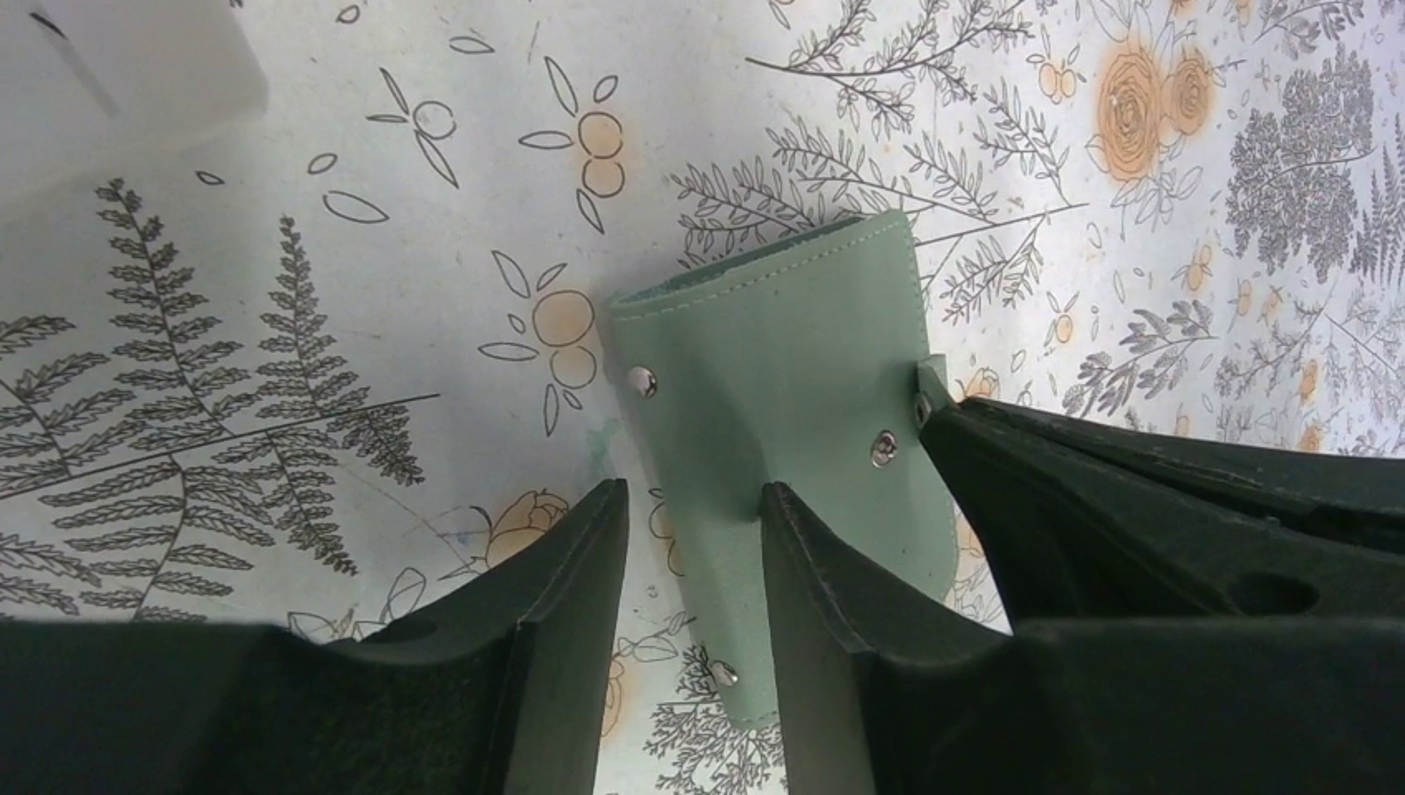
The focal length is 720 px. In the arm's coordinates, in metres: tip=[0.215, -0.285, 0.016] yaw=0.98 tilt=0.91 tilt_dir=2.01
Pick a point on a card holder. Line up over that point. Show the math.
Card holder: pixel (779, 390)
Spot straight below the gripper: (695, 494)
Offset right in the image ≈ 0.017 m
Offset up in the image ≈ 0.021 m
Image right, in the arm's axes = (cos(yaw), sin(yaw)) = (cos(0.98), sin(0.98)) = (0.557, 0.830)
Image up, in the arm's axes = (-sin(yaw), cos(yaw)) = (-0.830, 0.557)
Move = offset right × image right + offset up × image up = 0.017 × (0.557, 0.830) + 0.021 × (-0.830, 0.557) = (-0.008, 0.026) m
New position = tip + move = (0.215, -0.285) + (-0.008, 0.026) = (0.207, -0.259) m
Distance to move = √((-0.008)² + 0.026²) = 0.027 m
Lined up before the move (within 0.02 m)? 0.027 ≥ 0.02, so no
